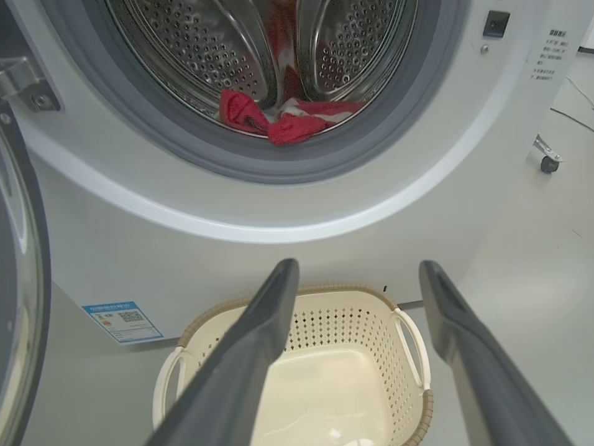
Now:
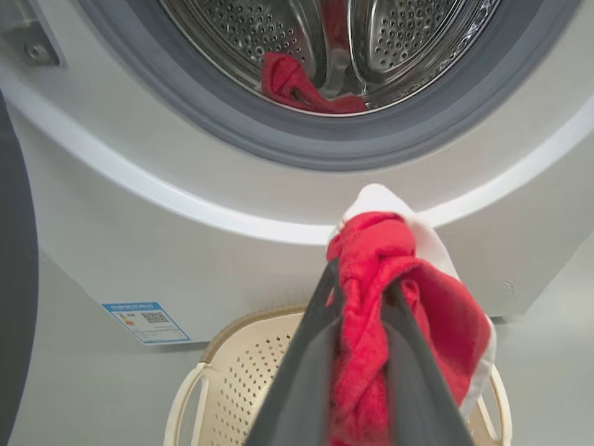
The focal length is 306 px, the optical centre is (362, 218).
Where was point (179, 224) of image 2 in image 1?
[155, 231]
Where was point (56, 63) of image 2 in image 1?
[58, 109]
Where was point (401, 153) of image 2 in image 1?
[334, 168]
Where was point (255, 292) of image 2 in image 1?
[222, 287]
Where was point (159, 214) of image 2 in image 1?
[138, 223]
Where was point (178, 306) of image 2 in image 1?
[152, 304]
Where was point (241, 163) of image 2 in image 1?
[206, 180]
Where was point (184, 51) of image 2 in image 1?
[158, 95]
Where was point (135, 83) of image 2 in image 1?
[120, 122]
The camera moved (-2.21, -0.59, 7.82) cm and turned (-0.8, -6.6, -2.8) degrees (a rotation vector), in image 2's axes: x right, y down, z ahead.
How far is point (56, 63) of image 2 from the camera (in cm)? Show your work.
Match in image 1: (58, 109)
Lens distortion: too large to triangulate
Depth ≈ 17.9 cm
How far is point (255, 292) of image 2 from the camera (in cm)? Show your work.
Match in image 1: (222, 287)
Lens distortion: small
With the camera's turn undone = (222, 287) rotated by (0.8, 6.6, 2.8) degrees = (260, 274)
Shift in y = 274 - 292 = -18 px
Pixels from centre = 274 - 218 = 56 px
Depth = (focal length * move down - pixels from centre * move ahead) / shift = (306 * (-0.59) - 56 * 7.82) / (-18) = (-180.54 - 437.92) / (-18) = -618.46 / (-18) = 34.4 cm
